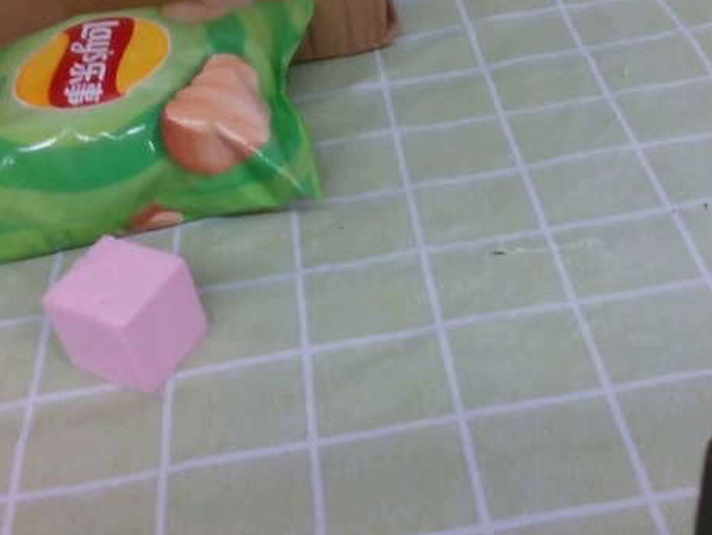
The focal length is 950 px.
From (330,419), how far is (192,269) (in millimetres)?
98

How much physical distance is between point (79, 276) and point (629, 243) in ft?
0.663

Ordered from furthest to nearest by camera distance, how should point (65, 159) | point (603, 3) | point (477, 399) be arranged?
point (603, 3) → point (65, 159) → point (477, 399)

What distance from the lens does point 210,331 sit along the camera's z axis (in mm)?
356

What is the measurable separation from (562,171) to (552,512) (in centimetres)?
16.1

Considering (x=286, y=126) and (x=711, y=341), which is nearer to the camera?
(x=711, y=341)

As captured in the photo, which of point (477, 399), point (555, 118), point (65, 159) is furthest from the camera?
point (555, 118)

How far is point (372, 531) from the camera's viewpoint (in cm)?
28.9

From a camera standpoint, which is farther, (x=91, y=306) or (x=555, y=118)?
(x=555, y=118)

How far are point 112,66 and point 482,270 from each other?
17.0cm

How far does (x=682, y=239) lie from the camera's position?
1.175 ft

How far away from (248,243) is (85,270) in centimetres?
7.4

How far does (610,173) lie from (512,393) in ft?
0.398

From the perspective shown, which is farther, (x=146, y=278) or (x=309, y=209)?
(x=309, y=209)

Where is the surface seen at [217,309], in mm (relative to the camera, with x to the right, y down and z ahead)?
(-53, 16, 365)

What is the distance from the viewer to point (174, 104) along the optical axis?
36.5cm

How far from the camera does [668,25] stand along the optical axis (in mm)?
464

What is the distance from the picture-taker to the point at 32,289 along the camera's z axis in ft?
1.268

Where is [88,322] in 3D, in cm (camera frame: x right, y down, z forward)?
(-8.9, 1.8, 32.3)

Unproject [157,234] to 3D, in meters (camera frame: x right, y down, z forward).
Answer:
(-0.083, -0.014, 0.400)

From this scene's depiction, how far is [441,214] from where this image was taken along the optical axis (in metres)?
0.387

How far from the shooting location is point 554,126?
1.375 ft

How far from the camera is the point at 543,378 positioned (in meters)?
0.320
